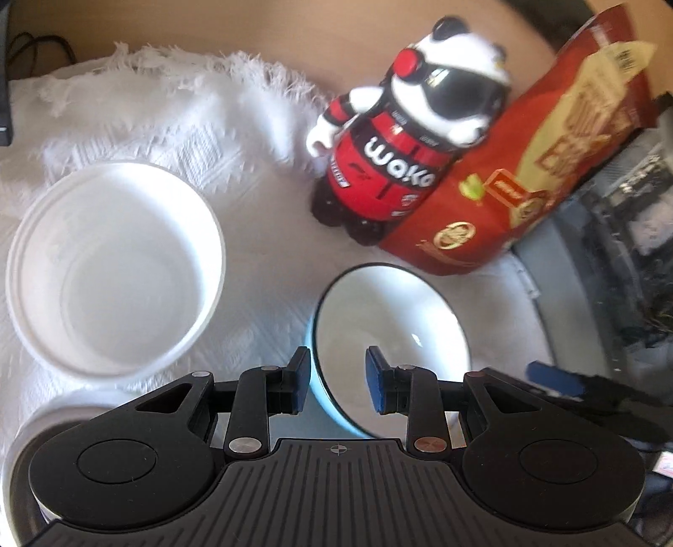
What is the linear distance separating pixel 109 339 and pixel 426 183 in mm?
291

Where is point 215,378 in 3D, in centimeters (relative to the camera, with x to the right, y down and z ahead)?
(-9.3, 7.8, 21.9)

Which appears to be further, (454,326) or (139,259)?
(454,326)

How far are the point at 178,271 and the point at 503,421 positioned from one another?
250 millimetres

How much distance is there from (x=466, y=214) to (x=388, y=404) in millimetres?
237

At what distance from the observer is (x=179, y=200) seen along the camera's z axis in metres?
0.189

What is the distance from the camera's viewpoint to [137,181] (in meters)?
0.181

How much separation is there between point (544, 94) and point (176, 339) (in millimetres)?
332

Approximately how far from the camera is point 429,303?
26.3 centimetres

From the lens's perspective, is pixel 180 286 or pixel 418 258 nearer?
pixel 180 286

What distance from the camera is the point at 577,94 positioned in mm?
149

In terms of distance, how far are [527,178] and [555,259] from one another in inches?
9.03

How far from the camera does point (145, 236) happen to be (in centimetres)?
23.0

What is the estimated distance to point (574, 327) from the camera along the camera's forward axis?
34.3cm

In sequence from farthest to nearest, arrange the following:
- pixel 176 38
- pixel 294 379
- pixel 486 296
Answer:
pixel 486 296 → pixel 176 38 → pixel 294 379

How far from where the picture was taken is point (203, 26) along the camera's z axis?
0.205 m

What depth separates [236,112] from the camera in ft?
0.848

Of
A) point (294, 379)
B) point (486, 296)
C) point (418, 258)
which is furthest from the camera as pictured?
point (486, 296)

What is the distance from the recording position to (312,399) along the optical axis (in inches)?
9.67

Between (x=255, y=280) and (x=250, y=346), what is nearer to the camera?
(x=250, y=346)

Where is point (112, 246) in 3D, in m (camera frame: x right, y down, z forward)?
(-0.189, -0.025, 0.214)

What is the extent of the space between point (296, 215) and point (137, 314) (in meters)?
0.184

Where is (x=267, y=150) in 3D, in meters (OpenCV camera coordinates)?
(-0.070, -0.126, 0.292)
